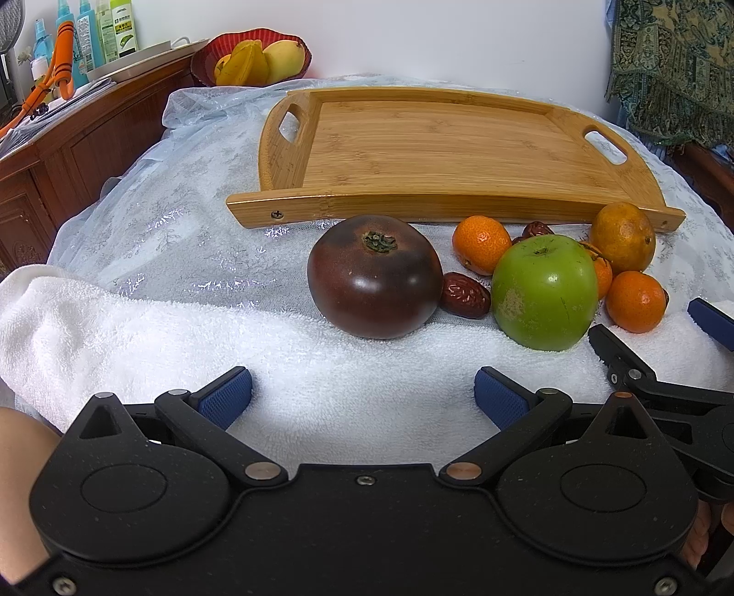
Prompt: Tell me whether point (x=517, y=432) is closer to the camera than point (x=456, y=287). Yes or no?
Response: yes

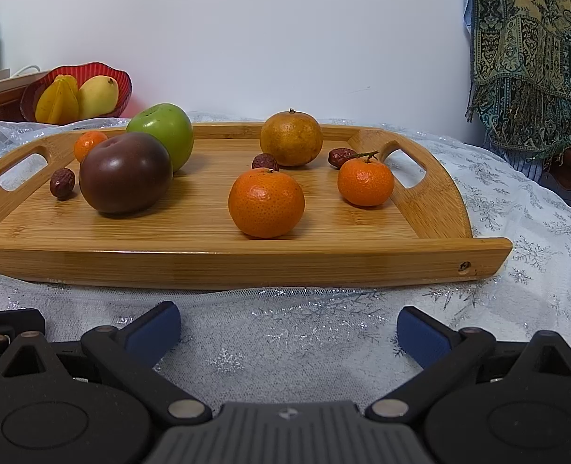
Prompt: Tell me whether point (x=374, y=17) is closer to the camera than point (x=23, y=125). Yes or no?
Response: no

